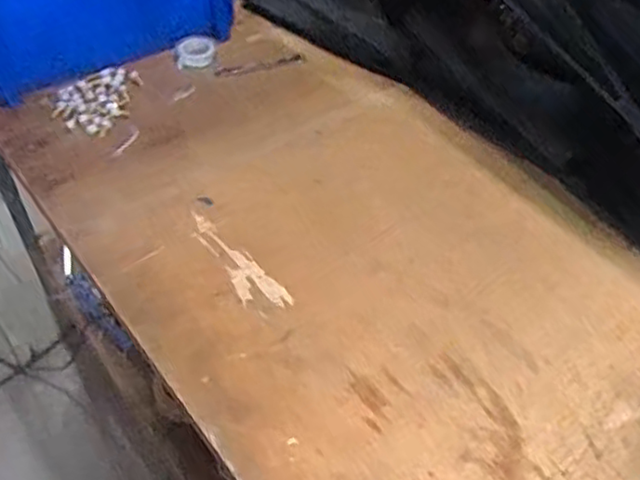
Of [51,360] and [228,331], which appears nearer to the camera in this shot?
[228,331]

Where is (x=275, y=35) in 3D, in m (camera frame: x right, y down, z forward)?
(-0.066, -0.306, 1.013)

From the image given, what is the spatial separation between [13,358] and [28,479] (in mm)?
267

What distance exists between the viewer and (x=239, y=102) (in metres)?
0.927

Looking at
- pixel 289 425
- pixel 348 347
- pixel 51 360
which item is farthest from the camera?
pixel 51 360

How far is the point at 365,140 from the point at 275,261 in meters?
0.239

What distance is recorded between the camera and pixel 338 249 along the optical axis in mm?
777

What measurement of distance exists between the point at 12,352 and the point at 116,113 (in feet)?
2.900

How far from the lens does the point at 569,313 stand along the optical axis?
72.3cm

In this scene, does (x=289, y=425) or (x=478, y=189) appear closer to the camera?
(x=289, y=425)

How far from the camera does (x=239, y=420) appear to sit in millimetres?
614

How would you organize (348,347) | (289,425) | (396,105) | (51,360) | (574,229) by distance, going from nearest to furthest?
1. (289,425)
2. (348,347)
3. (574,229)
4. (396,105)
5. (51,360)

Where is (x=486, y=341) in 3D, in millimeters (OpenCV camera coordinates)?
(169, 103, 687)

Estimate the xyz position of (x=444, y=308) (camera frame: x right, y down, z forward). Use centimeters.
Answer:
(13.0, 7.1, 70.6)

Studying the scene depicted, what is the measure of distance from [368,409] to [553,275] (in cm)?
27.8

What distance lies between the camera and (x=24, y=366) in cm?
150.0

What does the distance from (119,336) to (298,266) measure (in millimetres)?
700

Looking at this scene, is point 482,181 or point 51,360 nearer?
point 482,181

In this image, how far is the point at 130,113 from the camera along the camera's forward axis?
2.805 ft

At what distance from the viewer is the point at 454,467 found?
0.601 meters

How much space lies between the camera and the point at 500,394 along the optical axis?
65.5 cm

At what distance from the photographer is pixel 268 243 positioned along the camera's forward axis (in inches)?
30.77

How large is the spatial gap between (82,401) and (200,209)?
837mm
